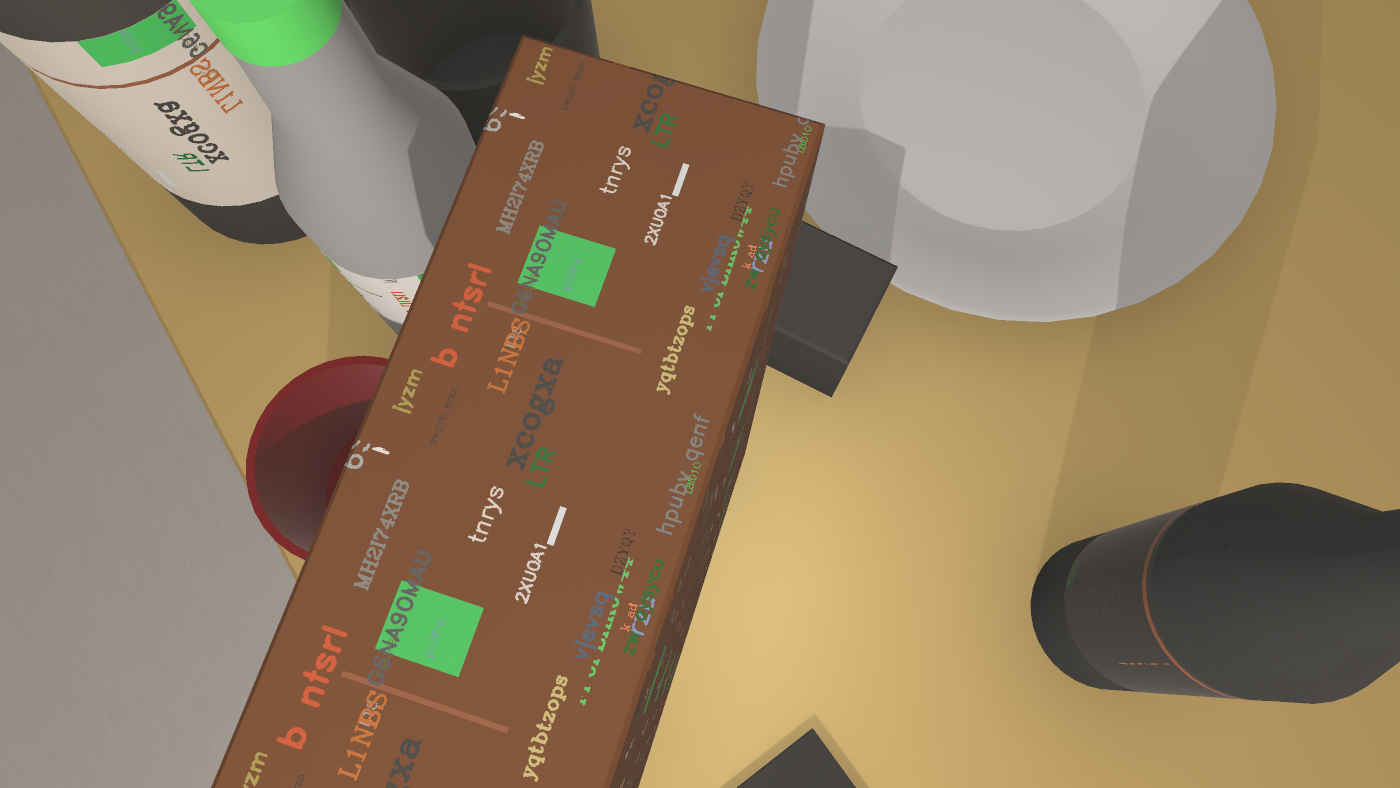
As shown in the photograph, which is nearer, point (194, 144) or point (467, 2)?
point (194, 144)

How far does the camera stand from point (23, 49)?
12.52 inches

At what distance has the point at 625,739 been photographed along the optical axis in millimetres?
146

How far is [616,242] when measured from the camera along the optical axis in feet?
0.53

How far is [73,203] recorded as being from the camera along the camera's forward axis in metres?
1.29

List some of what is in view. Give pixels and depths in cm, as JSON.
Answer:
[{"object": "block", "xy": [826, 308], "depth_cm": 39.9}]

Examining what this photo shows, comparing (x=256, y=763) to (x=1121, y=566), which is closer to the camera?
(x=256, y=763)

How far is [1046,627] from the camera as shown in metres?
0.41

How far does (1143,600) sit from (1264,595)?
0.05m

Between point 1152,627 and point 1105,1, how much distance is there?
308mm

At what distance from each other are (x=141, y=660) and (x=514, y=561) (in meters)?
1.20

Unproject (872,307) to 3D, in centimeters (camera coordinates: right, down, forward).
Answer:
(6.6, -3.3, 40.0)

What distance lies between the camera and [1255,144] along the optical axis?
1.479ft

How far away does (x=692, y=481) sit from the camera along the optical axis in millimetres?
154

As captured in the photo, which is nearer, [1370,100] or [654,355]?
[654,355]

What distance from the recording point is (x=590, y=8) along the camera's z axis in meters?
0.39

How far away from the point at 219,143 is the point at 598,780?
317mm

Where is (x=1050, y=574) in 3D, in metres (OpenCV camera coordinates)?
(0.136, 0.070, 0.409)
